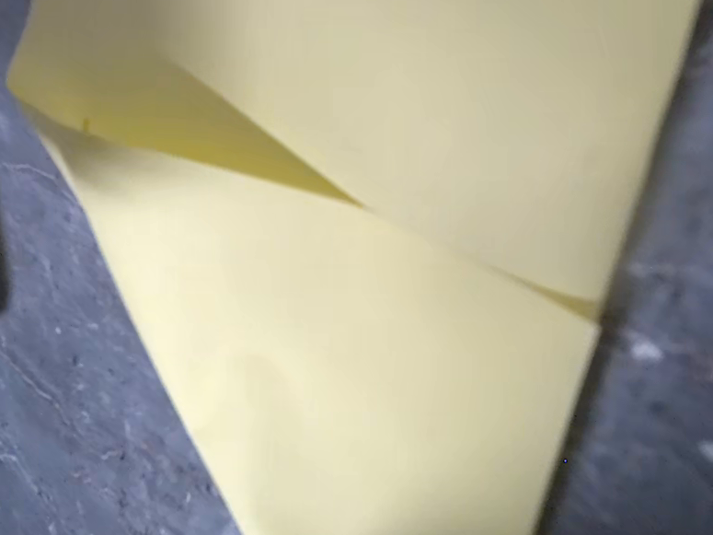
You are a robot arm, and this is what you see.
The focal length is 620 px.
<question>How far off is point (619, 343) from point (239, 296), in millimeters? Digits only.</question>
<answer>52</answer>
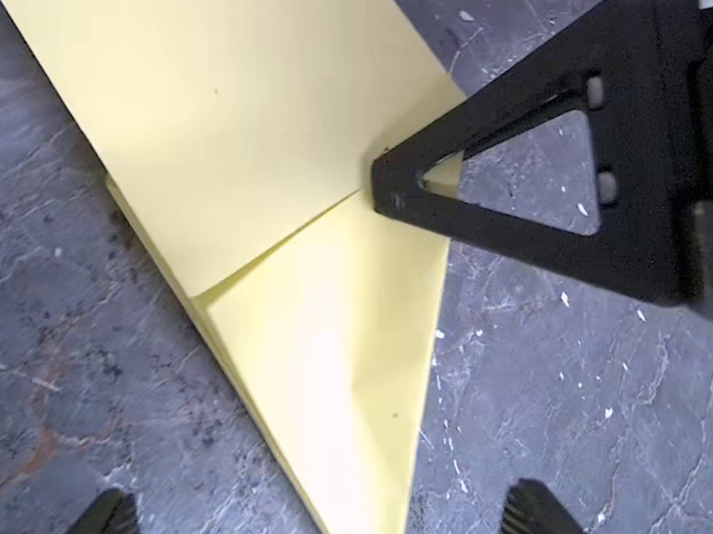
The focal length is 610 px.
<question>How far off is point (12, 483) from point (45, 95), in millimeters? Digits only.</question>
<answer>91</answer>
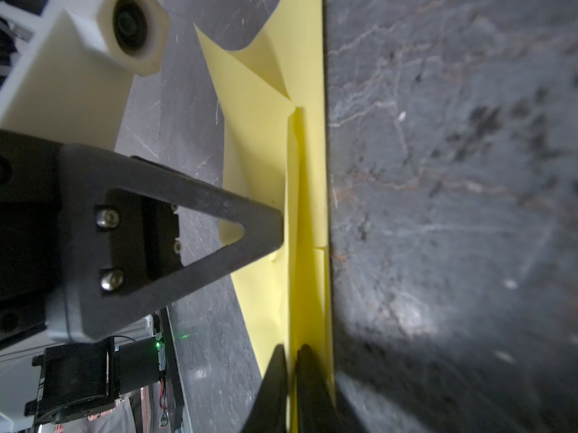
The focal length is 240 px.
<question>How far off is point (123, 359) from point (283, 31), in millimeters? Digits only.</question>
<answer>429</answer>
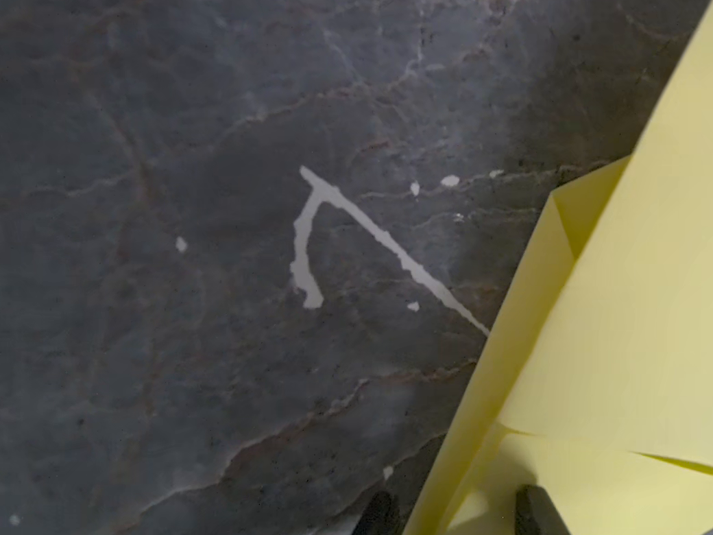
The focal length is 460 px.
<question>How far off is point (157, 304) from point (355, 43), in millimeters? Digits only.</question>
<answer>57</answer>
